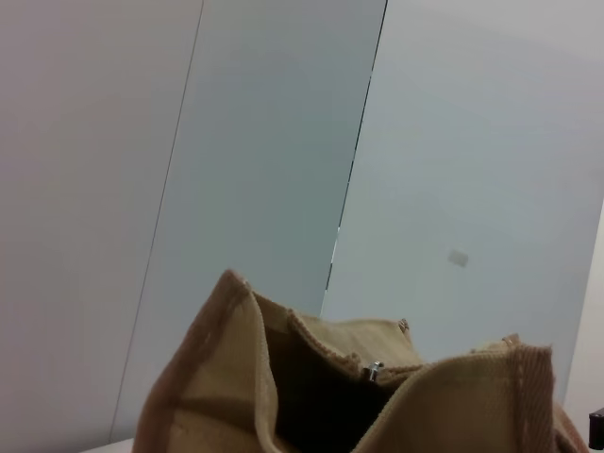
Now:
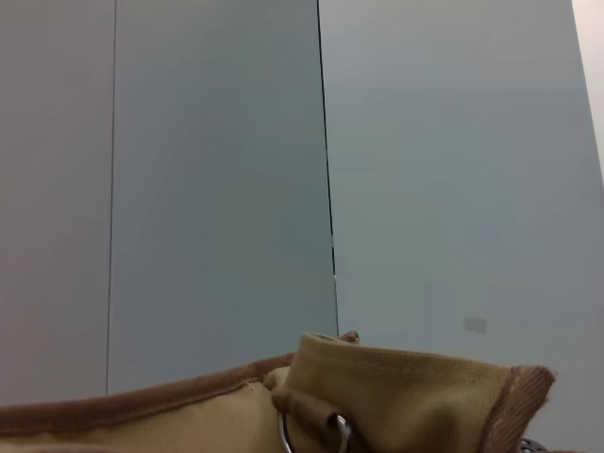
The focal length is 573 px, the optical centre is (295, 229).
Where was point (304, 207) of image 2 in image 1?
[340, 115]
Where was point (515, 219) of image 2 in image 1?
[524, 177]
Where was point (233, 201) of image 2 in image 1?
[285, 95]
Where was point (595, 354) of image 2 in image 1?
[550, 308]
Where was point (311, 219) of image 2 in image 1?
[343, 128]
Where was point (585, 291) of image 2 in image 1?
[561, 255]
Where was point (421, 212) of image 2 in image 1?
[442, 148]
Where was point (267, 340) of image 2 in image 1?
[281, 227]
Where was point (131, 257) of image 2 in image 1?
[194, 127]
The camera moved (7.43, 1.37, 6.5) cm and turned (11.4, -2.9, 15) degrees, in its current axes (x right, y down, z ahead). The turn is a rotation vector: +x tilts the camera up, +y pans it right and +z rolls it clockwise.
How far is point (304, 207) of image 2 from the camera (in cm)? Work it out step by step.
Match in image 1: (340, 115)
Lens distortion: small
Corrected for the turn = (340, 115) rotated by (-11.4, 2.9, -15) degrees = (352, 218)
Shift in x = 352 - 304 = 48 px
Pixels from centre = 352 - 295 = 57 px
Depth = (focal length · move right - pixels from centre · move ahead) / shift = (573 · 7.43 - 57 · 6.5) / 48 = (4257.39 - 370.5) / 48 = 3886.89 / 48 = 81.0 cm
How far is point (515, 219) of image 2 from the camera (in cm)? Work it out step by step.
Match in image 1: (524, 177)
Lens distortion: small
Corrected for the turn = (524, 177) rotated by (-11.4, 2.9, -15) degrees = (549, 228)
Shift in x = 549 - 515 = 34 px
Pixels from centre = 549 - 295 = 254 px
Depth = (focal length · move right - pixels from centre · move ahead) / shift = (573 · 7.43 - 254 · 6.5) / 34 = (4257.39 - 1651) / 34 = 2606.39 / 34 = 76.7 cm
